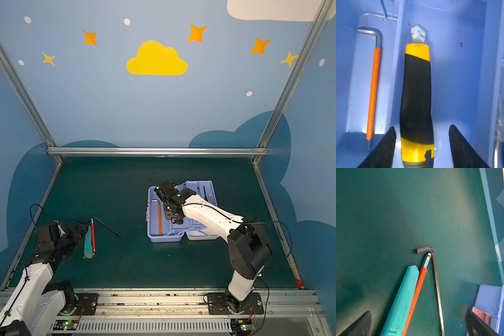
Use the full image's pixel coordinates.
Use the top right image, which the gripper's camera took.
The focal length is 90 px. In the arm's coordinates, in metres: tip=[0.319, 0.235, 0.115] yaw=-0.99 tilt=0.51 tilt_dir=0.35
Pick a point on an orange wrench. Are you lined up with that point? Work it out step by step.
Orange wrench: pixel (373, 90)
Going straight down, the gripper lands at: (418, 130)
Gap right in the image ~ -0.074 m
Gap up in the image ~ 0.035 m
Image right, in the arm's axes = (cos(yaw), sin(yaw)) = (cos(-0.99), sin(-0.99)) = (0.549, -0.836)
Image up, in the arm's axes = (-sin(yaw), cos(yaw)) = (0.836, 0.549)
Move = gap right * image right + gap up * image up = -0.074 * (0.549, -0.836) + 0.035 * (0.836, 0.549) = (-0.011, 0.081) m
Target = tip + move = (0.319, 0.235) + (-0.011, 0.081) = (0.308, 0.316) m
Length of the move = sqrt((-0.011)**2 + 0.081**2) = 0.082 m
Lined up (within 0.02 m)? 0.082 >= 0.02, so no
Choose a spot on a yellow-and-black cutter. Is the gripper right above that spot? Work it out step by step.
Yellow-and-black cutter: pixel (416, 94)
Going straight down, the gripper lands at: (418, 130)
Gap right in the image ~ -0.001 m
Gap up in the image ~ 0.035 m
Image right, in the arm's axes = (cos(yaw), sin(yaw)) = (cos(-0.99), sin(-0.99)) = (0.549, -0.836)
Image up, in the arm's axes = (-sin(yaw), cos(yaw)) = (0.836, 0.549)
Move = gap right * image right + gap up * image up = -0.001 * (0.549, -0.836) + 0.035 * (0.836, 0.549) = (0.029, 0.020) m
Target = tip + move = (0.319, 0.235) + (0.029, 0.020) = (0.348, 0.255) m
Length of the move = sqrt(0.029**2 + 0.020**2) = 0.035 m
Lined up (within 0.02 m)? 0.035 >= 0.02, so no
